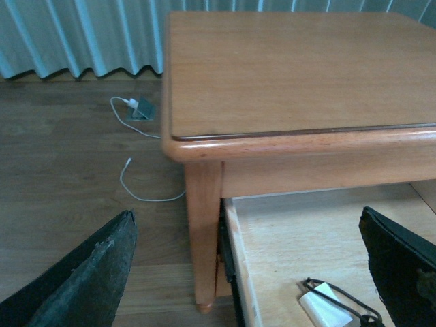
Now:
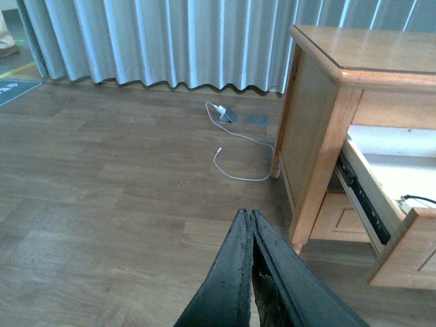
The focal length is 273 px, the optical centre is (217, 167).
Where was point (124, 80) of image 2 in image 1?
[10, 72]
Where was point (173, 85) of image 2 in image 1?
[75, 74]
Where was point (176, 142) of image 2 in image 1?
[75, 157]
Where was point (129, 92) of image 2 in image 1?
[20, 88]
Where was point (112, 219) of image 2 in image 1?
out of view
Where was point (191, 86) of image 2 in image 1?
[99, 73]
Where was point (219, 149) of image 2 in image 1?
[129, 160]
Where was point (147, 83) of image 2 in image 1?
[42, 74]
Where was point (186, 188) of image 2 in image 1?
[83, 223]
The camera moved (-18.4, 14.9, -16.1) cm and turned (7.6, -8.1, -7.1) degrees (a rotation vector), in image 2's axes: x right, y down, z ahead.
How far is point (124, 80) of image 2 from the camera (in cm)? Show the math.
In image 1: (10, 72)
Lens distortion: small
Without the rotation = (10, 72) rotated by (-7.6, 8.1, 7.1) degrees = (81, 98)
Parallax in x = 81 − 124 = -43 px
Pixels from centre = 81 − 217 = -136 px
Depth = (focal length × move right − pixels from centre × move ahead) / parallax = (273 × (-18.4) − (-136) × (-16.1)) / (-43) = (-5023.2 − 2189.6) / (-43) = -7212.8 / (-43) = 167.7 cm
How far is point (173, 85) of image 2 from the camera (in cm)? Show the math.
In image 1: (75, 74)
Lens distortion: small
Without the rotation = (75, 74) rotated by (-7.6, 8.1, 7.1) degrees = (134, 104)
Parallax in x = 134 − 173 = -39 px
Pixels from centre = 134 − 217 = -83 px
Depth = (focal length × move right − pixels from centre × move ahead) / parallax = (273 × (-18.4) − (-83) × (-16.1)) / (-39) = (-5023.2 − 1336.3) / (-39) = -6359.5 / (-39) = 163.1 cm
